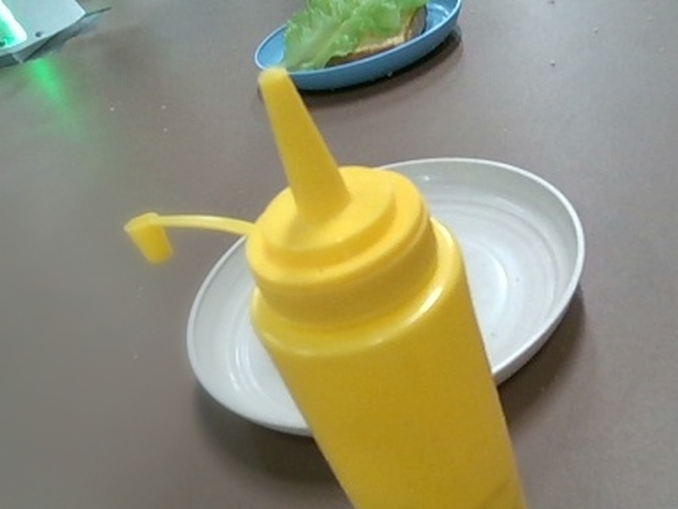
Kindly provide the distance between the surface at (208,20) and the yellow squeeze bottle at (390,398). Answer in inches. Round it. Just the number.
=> 34
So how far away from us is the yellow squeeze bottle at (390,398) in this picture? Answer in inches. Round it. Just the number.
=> 5
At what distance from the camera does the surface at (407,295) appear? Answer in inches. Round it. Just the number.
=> 5
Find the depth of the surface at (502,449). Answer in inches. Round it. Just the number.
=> 7
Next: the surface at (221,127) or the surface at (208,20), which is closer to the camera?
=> surface at (221,127)
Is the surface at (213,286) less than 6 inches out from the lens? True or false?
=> False
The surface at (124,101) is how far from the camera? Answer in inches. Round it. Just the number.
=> 30
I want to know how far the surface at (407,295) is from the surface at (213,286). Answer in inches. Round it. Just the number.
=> 10
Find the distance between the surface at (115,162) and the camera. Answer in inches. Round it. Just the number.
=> 25
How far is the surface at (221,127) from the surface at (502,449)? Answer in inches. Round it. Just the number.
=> 20
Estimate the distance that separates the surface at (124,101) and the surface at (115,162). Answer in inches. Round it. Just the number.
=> 6
